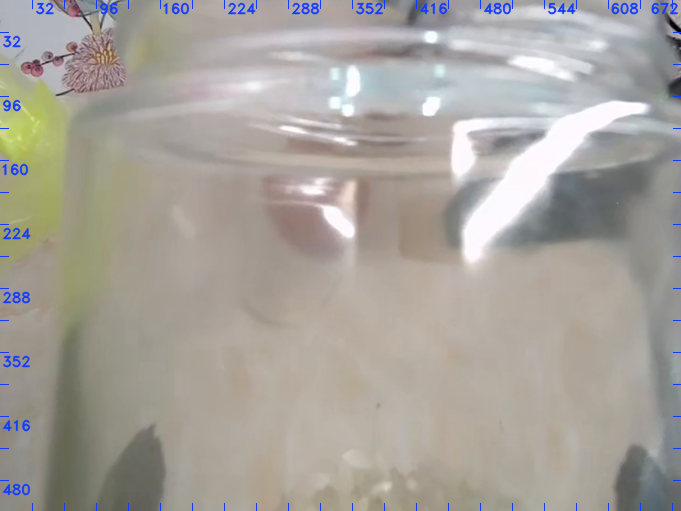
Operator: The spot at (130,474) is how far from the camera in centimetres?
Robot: approximately 9.6 centimetres
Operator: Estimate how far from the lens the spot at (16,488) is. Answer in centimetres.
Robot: approximately 33.6 centimetres
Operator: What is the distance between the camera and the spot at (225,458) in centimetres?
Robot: approximately 8.4 centimetres
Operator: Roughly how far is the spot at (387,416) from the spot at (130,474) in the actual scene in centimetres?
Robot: approximately 4.3 centimetres
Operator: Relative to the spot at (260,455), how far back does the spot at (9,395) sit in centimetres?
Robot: approximately 28.4 centimetres
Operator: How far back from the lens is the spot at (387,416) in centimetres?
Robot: approximately 8.7 centimetres
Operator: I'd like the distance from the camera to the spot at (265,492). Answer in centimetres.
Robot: approximately 7.6 centimetres
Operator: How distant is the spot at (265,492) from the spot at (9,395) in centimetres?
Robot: approximately 35.0 centimetres
